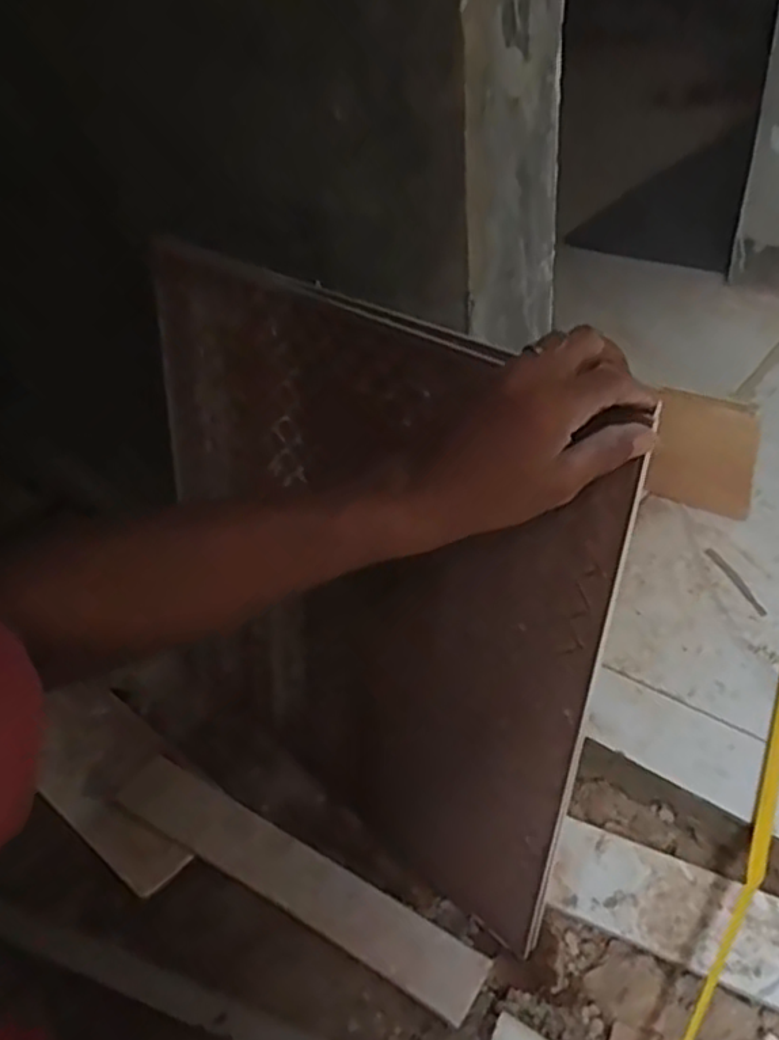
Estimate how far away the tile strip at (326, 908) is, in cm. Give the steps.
Opposite edges: (138, 773), (478, 997)
Real span ≈ 37.4 cm
Apparent span = sqrt((478 - 138)^2 + (997 - 773)^2) = 407 px
Focal length ≈ 810 px
Distance from the camera = focal length * real span / apparent span = 810 * 37.4 / 407 = 74.4 cm
